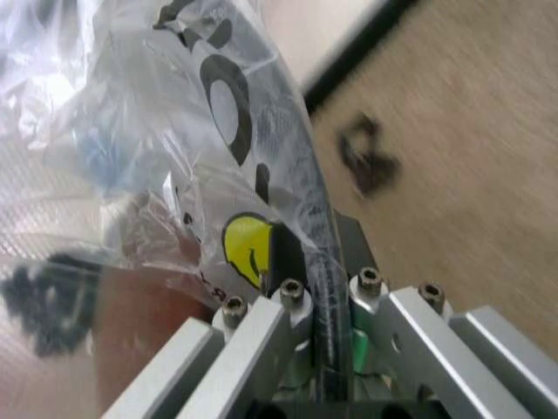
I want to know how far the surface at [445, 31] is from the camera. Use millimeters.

Approx. 380 mm

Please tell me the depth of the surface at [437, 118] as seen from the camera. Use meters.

Approx. 0.357 m

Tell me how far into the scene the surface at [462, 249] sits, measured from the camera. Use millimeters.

Approx. 305 mm

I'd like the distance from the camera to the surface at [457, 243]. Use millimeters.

Approx. 309 mm

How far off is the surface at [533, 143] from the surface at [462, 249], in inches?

Approx. 4.2 in

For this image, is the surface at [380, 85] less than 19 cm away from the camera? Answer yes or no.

No

